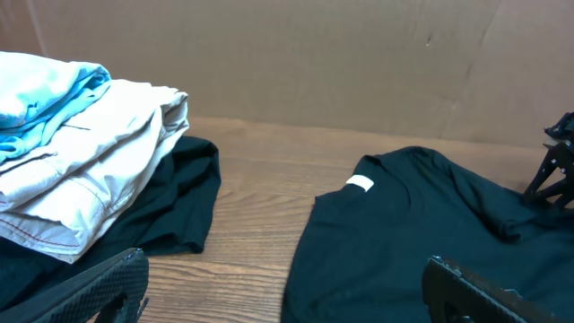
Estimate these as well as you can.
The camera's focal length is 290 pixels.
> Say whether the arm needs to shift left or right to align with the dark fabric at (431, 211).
Right
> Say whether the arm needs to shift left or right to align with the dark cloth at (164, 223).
Left
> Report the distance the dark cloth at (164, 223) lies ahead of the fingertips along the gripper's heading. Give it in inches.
Roughly 6.8 inches
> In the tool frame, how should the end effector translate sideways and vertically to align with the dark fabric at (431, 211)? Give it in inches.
7.9 inches to the right, 6.6 inches down
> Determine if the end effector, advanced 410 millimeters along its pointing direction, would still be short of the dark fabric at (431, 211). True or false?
False
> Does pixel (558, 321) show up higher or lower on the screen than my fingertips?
Lower
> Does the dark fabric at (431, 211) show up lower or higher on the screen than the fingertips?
Higher
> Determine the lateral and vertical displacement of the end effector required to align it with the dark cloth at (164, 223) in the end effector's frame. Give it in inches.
5.1 inches to the left, 4.7 inches down
